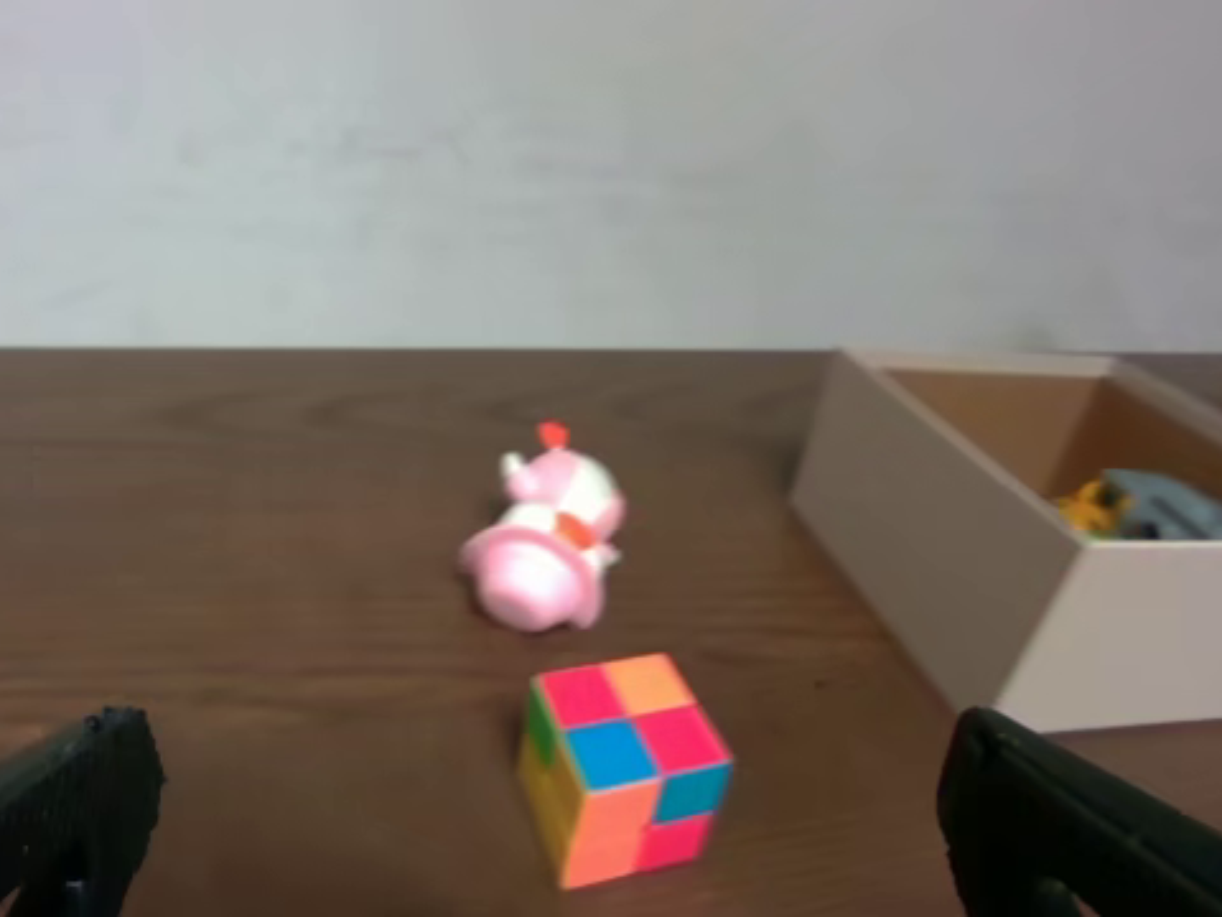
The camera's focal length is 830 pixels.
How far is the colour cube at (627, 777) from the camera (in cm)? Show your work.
True size ≈ 6.6 cm
Endpoints: (601, 665), (649, 866)
Apparent size = √((649 - 601)² + (866 - 665)²) = 207 px
Distance from the camera = focal length · true size / apparent size = 830 · 6.6 / 207 = 26.5 cm
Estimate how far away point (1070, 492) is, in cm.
51.2
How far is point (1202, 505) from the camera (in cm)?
39.8
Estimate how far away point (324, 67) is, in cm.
51.0
